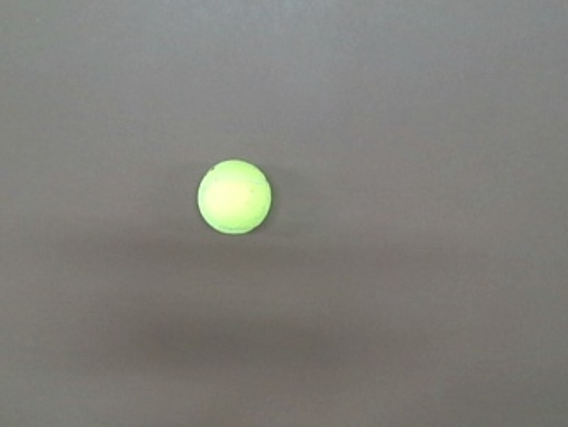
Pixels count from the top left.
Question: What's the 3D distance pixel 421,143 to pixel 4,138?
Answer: approximately 15.1 inches

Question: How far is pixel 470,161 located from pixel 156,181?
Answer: approximately 11.4 inches

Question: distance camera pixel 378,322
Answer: approximately 24.7 inches

